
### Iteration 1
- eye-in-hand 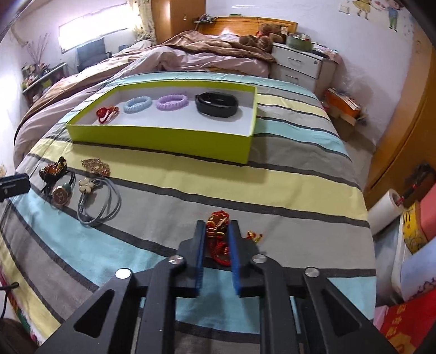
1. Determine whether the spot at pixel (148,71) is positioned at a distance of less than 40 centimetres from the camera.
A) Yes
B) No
B
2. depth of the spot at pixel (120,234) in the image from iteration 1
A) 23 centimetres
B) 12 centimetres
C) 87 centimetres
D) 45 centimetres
B

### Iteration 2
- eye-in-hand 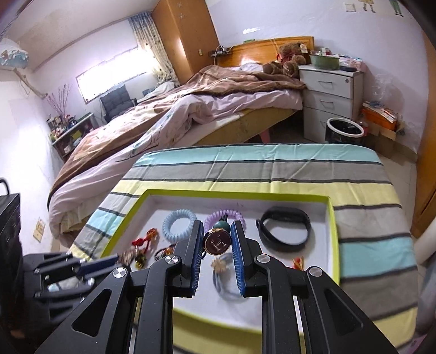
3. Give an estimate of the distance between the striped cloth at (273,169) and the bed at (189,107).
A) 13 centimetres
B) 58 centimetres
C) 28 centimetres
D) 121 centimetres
B
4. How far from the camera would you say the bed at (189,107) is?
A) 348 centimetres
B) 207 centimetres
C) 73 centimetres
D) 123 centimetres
C
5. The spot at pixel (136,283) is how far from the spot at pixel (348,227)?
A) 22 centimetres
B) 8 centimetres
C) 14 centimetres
A
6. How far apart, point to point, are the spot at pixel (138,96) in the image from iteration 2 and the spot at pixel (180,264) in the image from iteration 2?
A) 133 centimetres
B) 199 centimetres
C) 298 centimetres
C
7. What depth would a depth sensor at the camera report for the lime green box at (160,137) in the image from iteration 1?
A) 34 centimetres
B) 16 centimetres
B
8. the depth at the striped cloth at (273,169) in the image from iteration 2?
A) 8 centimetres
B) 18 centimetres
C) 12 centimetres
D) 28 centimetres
D
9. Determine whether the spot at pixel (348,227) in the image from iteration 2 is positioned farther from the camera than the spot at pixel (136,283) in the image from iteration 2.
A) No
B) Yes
B
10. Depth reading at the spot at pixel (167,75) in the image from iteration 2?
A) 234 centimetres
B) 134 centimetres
A
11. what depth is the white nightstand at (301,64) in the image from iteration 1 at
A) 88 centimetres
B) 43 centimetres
A
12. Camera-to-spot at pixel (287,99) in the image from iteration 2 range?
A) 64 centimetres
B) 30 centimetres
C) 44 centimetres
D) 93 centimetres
D
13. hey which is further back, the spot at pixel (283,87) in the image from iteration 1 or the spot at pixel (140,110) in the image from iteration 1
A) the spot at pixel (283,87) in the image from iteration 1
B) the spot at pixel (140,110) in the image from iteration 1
A
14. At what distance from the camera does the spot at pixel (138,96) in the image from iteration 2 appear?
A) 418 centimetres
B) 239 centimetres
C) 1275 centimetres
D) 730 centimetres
B
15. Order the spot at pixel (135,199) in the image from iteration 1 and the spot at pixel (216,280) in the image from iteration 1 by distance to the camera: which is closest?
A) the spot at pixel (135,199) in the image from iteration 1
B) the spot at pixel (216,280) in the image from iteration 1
B
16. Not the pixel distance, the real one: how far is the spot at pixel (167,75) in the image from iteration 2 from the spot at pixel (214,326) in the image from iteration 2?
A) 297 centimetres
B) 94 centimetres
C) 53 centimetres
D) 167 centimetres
A
